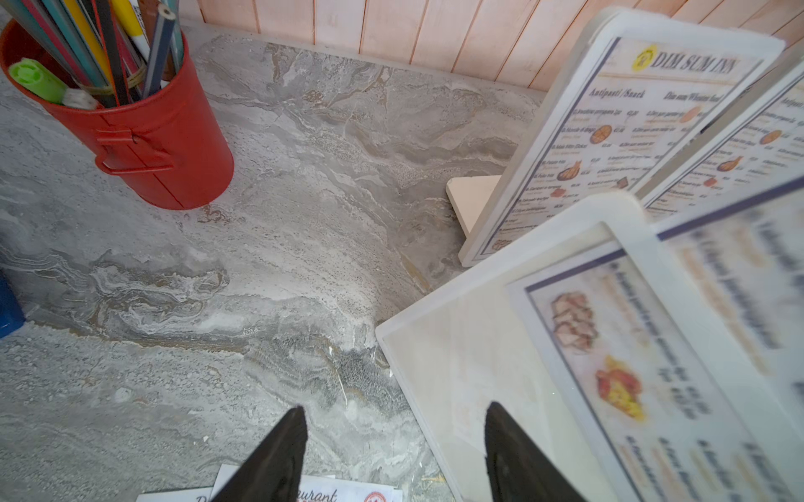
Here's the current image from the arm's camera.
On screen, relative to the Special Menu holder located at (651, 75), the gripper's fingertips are lower.
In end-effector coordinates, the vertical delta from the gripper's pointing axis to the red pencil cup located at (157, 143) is 7 centimetres up.
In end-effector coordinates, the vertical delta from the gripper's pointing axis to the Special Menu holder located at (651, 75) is 10 centimetres up.
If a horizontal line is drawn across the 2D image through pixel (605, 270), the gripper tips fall below it.
